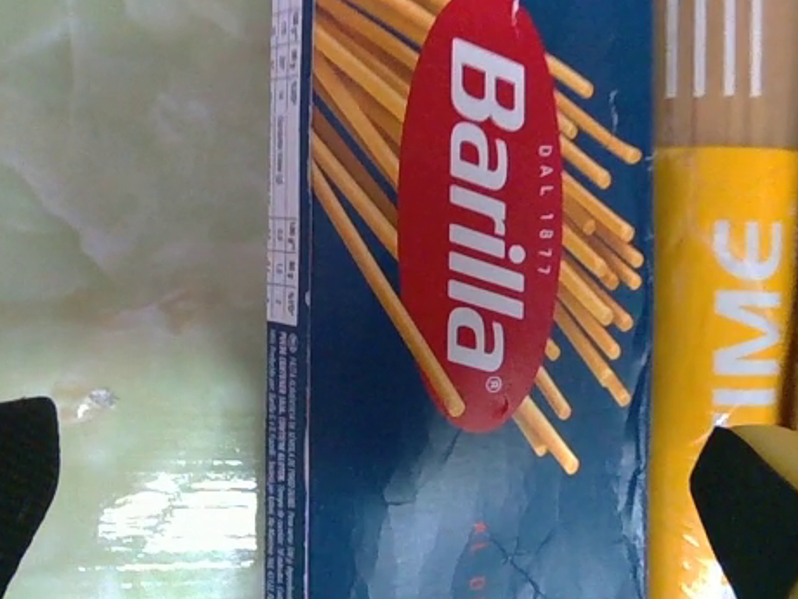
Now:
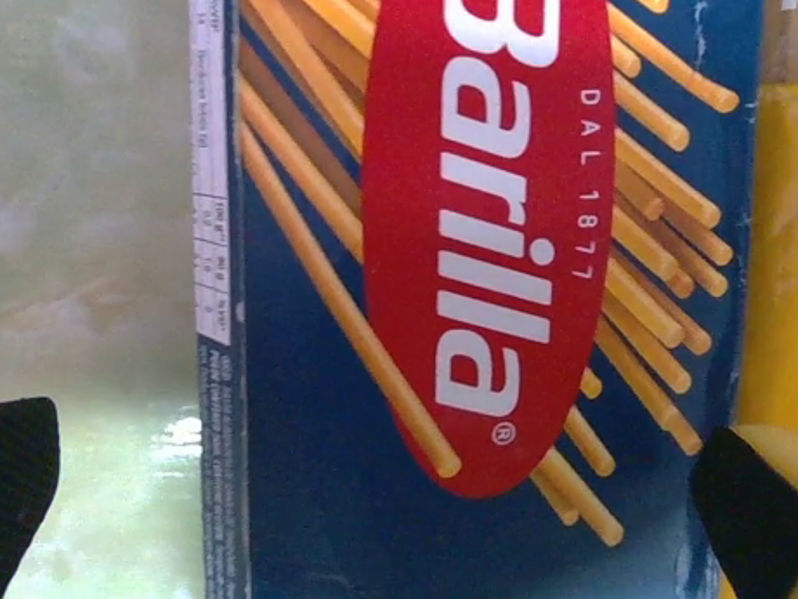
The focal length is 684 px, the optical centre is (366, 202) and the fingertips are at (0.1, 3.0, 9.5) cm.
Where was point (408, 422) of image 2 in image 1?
[429, 375]
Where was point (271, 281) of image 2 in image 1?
[331, 274]
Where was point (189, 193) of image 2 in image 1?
[265, 218]
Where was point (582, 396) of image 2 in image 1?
[546, 359]
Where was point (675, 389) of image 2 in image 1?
[610, 356]
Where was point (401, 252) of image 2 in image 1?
[424, 252]
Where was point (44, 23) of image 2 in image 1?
[147, 97]
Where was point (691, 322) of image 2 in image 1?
[618, 307]
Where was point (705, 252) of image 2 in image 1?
[625, 258]
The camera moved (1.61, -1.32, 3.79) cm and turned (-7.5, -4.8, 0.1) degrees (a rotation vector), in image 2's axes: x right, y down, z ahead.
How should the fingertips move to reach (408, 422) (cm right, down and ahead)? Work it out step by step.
In image 1: (429, 375)
Lens distortion: small
With the camera's turn undone = (429, 375) rotated by (7.5, 4.8, -0.1) degrees = (485, 283)
Shift in y = 283 − 422 = -139 px
Pixels from centre = 283 − 202 = 81 px
Depth = (focal length × move down − pixels from centre × move ahead) / shift = (684 × (-1.32) − 81 × 3.79) / (-139) = (-902.88 − 306.99) / (-139) = -1209.87 / (-139) = 8.7 cm
Right of the camera = (x − centre x) × depth / focal length = (408 − 366) × 8.7 / 684 = 0.5 cm
Down from the camera = (y − centre y) × depth / focal length = (422 − 202) × 8.7 / 684 = 2.8 cm
Offset = (right, down, depth) − fingertips = (0.5, 2.8, 8.7) − (0.1, 3.0, 9.5) = (0.4, -0.2, -0.8) cm
Is that point where the fingertips would close? yes
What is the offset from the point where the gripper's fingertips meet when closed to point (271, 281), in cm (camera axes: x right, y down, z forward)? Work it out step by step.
In image 1: (331, 274)
Lens distortion: small
With the camera's turn undone = (331, 274) rotated by (7.5, 4.8, -0.1) degrees = (389, 184)
Shift in x = 389 − 271 = 118 px
Pixels from centre = 389 − 366 = 23 px
Depth = (focal length × move right − pixels from centre × move ahead) / shift = (684 × 1.61 − 23 × 3.79) / 118 = (1101.24 − 87.17) / 118 = 1014.07 / 118 = 8.6 cm
Right of the camera = (x − centre x) × depth / focal length = (271 − 366) × 8.6 / 684 = -1.2 cm
Down from the camera = (y − centre y) × depth / focal length = (281 − 202) × 8.6 / 684 = 1.0 cm
Offset = (right, down, depth) − fingertips = (-1.2, 1.0, 8.6) − (0.1, 3.0, 9.5) = (-1.3, -2.0, -0.9) cm
Is that point where the fingertips would close? no
